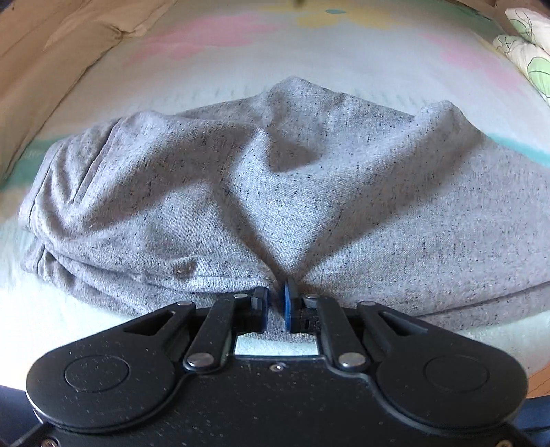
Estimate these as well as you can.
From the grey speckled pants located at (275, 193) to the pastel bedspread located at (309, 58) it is 25.6 cm.
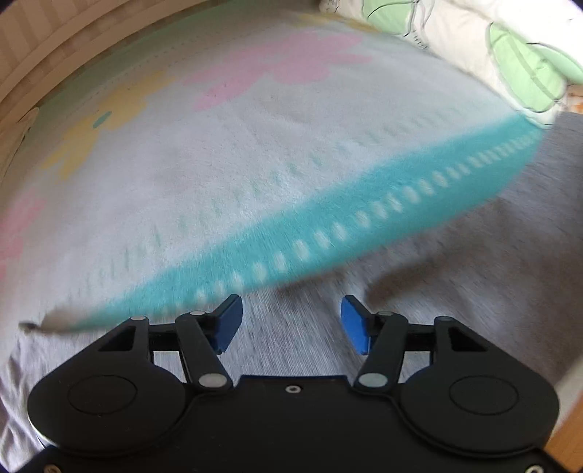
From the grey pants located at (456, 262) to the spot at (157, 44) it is 116.9 cm.
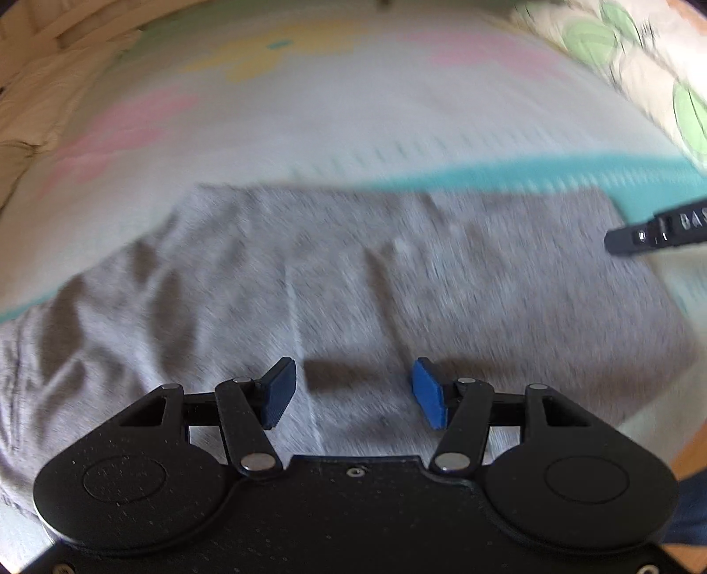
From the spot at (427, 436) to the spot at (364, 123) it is 31.2 cm.
